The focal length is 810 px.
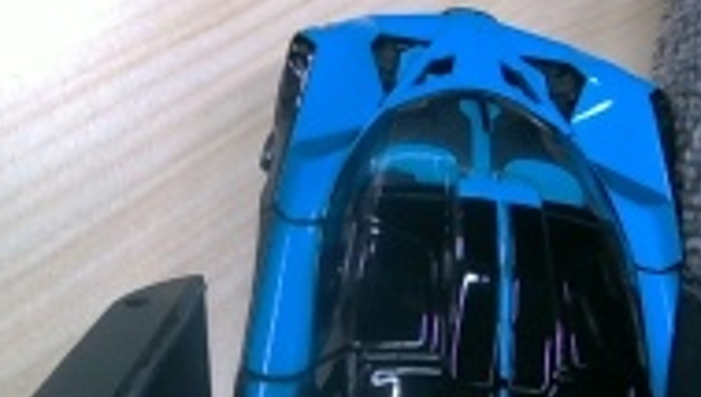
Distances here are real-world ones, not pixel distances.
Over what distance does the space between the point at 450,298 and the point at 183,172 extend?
3.03 inches

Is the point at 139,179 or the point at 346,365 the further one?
the point at 139,179

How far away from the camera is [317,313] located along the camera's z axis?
0.090 metres

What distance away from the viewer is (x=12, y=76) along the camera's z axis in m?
0.161

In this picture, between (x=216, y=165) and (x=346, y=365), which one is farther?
(x=216, y=165)

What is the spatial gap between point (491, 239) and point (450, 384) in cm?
1.9

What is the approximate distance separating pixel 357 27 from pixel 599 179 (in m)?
0.047

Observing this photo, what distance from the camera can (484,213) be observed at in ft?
0.312

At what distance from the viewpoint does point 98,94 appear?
0.524ft

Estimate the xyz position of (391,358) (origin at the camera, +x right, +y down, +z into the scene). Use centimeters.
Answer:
(0.4, 1.7, 8.2)

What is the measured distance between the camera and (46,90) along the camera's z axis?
15.9 centimetres

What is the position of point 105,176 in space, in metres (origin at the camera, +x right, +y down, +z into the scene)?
(-0.044, -0.004, 0.147)

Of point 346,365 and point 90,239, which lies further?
point 90,239

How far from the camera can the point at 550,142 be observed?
11.0cm

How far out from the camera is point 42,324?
0.418ft

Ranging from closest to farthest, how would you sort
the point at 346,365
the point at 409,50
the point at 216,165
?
the point at 346,365 < the point at 409,50 < the point at 216,165

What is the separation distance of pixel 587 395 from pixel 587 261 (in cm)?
1.7

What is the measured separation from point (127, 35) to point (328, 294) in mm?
102

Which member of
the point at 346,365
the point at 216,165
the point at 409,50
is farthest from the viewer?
the point at 216,165

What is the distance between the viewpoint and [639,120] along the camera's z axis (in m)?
0.121

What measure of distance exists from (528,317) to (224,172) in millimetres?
80

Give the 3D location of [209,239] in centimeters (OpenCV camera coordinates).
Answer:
(-2.5, 0.7, 14.1)

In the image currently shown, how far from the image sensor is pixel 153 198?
0.145m
